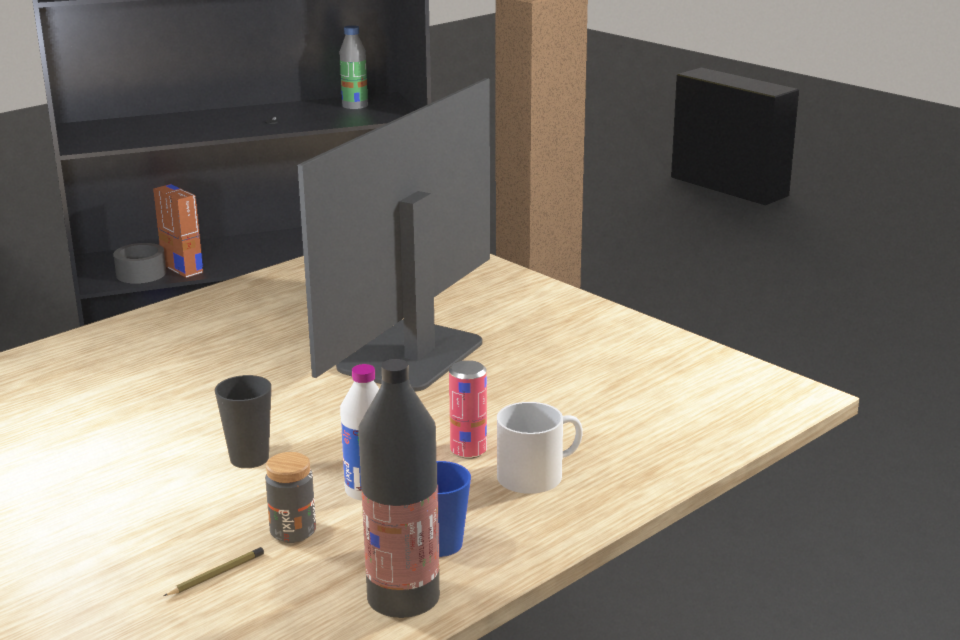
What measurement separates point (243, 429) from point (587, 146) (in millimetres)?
3714

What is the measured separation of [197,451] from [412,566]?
51.4 cm

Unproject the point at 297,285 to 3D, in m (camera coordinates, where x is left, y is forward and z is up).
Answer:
(0.339, 2.483, 0.064)

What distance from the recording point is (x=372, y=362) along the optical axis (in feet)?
7.109

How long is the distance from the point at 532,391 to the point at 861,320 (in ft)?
6.672

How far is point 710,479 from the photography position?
185.2cm

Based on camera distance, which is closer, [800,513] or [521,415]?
[521,415]

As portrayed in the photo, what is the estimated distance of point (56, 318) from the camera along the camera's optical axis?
3902 millimetres

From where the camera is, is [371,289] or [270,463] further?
[371,289]

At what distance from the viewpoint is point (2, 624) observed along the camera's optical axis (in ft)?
5.148

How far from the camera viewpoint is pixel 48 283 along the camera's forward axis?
4.140m

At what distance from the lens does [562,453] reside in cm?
186.8

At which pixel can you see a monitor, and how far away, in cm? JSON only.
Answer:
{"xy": [397, 237], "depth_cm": 208.9}

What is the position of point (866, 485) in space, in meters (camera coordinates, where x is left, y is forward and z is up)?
(-0.878, 3.039, -0.376)

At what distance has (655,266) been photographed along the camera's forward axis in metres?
4.232

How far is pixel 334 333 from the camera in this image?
1.985 meters

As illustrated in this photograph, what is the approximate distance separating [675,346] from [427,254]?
0.449 meters

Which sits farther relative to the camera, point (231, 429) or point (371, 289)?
point (371, 289)

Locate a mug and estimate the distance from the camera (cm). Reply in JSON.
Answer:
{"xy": [532, 452], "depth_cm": 179.5}
